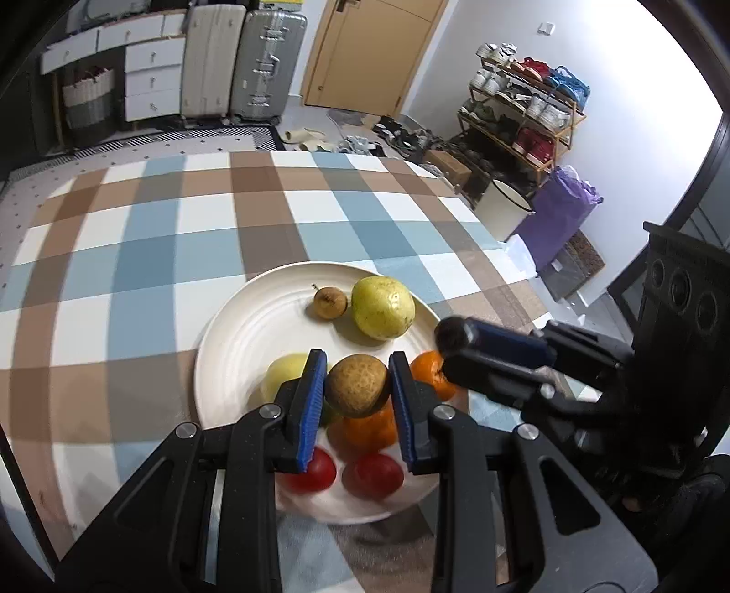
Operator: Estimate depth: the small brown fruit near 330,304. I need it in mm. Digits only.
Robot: 215
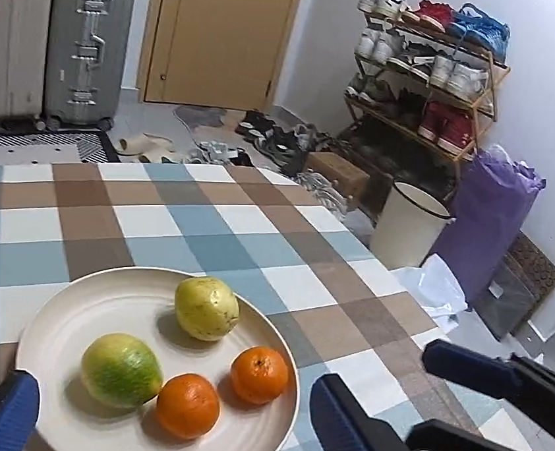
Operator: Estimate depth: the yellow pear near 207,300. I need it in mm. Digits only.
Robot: 290
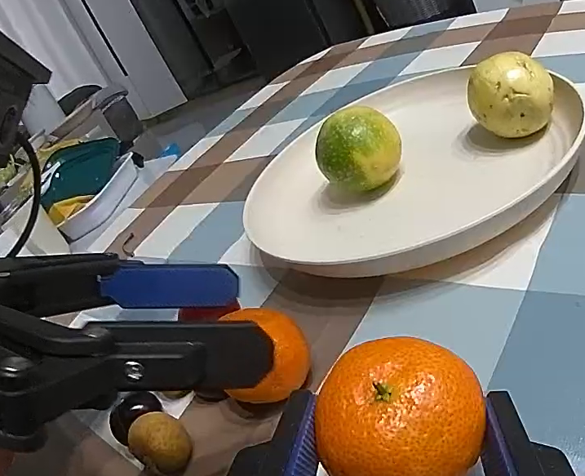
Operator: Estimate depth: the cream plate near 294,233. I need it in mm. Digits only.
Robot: 286
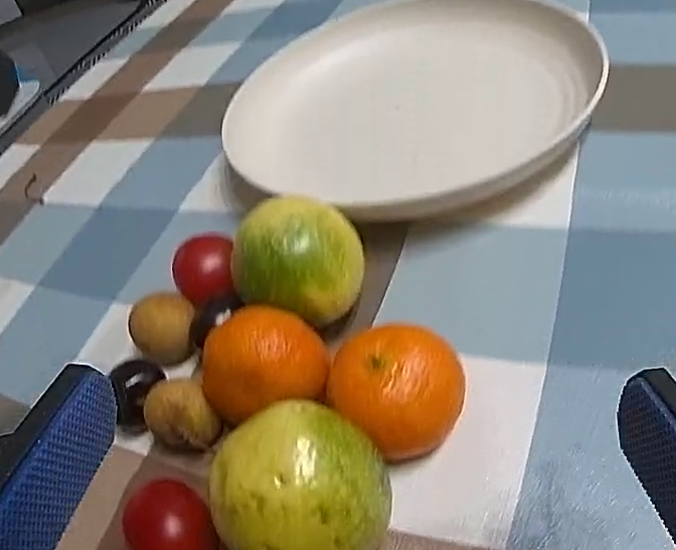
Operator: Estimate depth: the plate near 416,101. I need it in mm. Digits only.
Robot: 317
